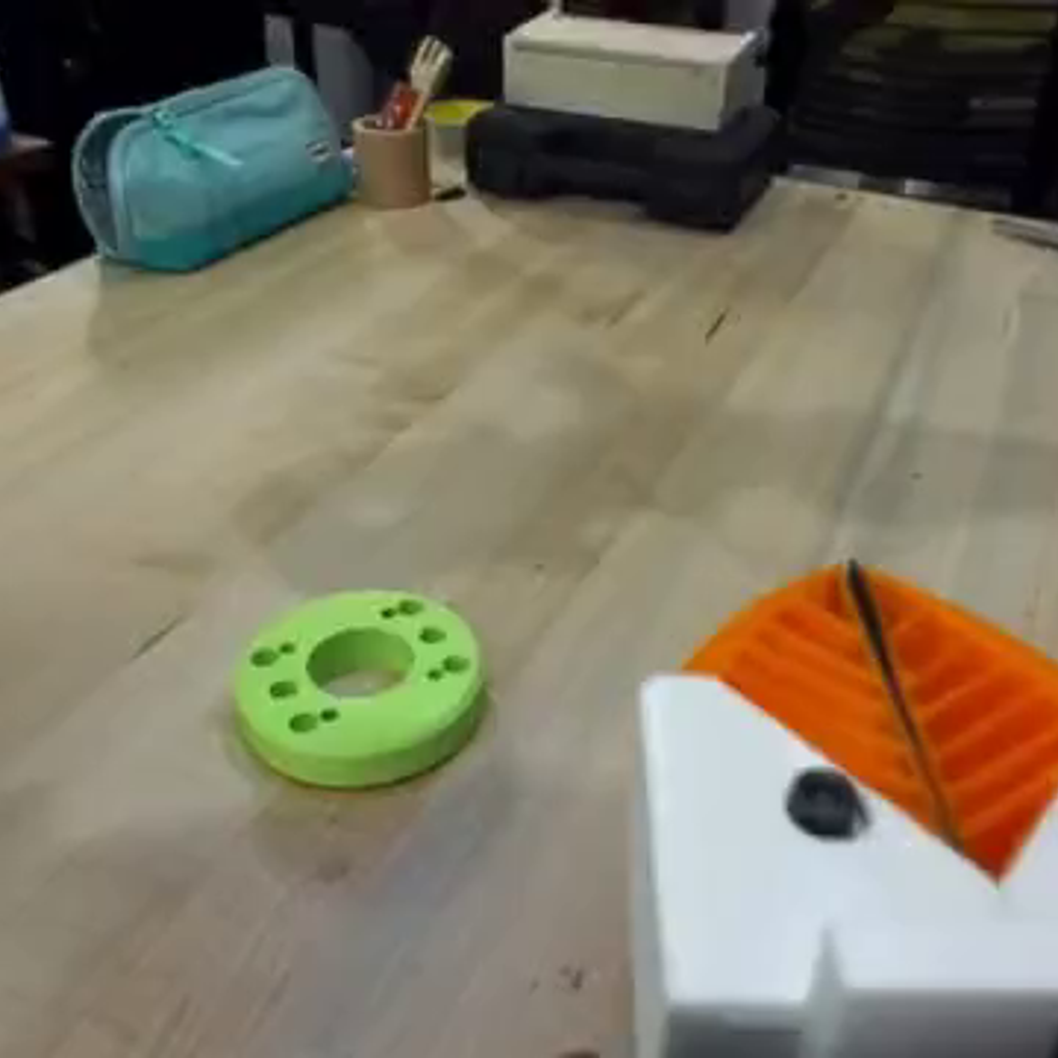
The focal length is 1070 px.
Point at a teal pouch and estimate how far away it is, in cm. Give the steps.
Pixel: (204, 166)
Edges: (189, 93), (231, 249)
Span in the image = √((231 - 189)² + (249 - 93)²) = 162 px
Actual span ≈ 11.1 cm
Depth = focal length × actual span / span in the image = 1070 × 11.1 / 162 = 73.3 cm
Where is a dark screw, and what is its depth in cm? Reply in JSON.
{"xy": [839, 824], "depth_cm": 11.1}
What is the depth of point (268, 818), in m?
0.357
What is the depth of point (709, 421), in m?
0.595
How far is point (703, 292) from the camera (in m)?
0.752
